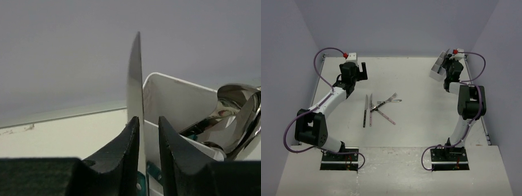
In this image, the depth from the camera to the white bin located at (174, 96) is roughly 24 cm.
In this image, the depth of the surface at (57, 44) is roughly 34 cm.
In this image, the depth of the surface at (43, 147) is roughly 38 cm.
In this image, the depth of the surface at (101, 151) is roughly 9 cm.
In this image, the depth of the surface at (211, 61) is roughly 37 cm.
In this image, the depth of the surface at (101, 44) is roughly 34 cm.
